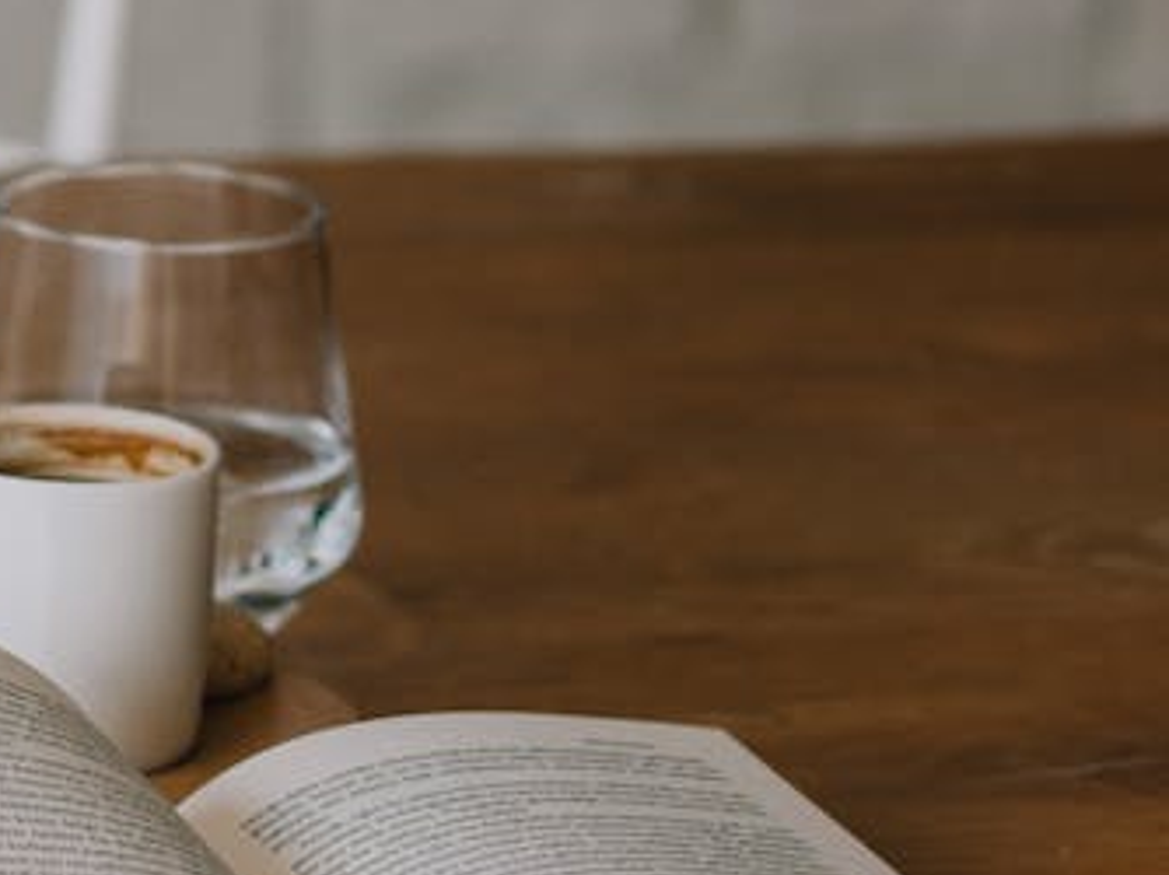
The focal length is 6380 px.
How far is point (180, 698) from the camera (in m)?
1.340
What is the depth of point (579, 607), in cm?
146.4
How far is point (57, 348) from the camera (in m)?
1.416
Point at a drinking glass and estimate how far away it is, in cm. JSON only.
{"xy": [180, 341], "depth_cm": 140.6}
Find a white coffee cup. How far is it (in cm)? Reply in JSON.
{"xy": [64, 554], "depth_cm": 132.3}
